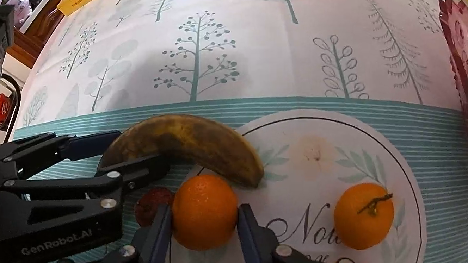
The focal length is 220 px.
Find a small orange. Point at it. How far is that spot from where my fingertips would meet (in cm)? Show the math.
Where the fingertips would meet: at (205, 212), depth ≈ 12.9 cm
Small orange: at (204, 207), depth ≈ 10.7 cm
Forward = object depth − fingertip depth = 10.7 − 12.9 = -2.2 cm
Right of the fingertips ≈ -0.1 cm
Down from the fingertips ≈ -0.9 cm
Total distance = √(forward² + right² + down²) = √((-2.2)² + (-0.1)² + (-0.9)²) = 2.4 cm
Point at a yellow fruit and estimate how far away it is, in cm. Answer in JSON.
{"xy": [210, 144], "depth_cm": 13.3}
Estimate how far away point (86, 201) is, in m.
0.084
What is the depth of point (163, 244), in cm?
9.0
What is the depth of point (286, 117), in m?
0.148
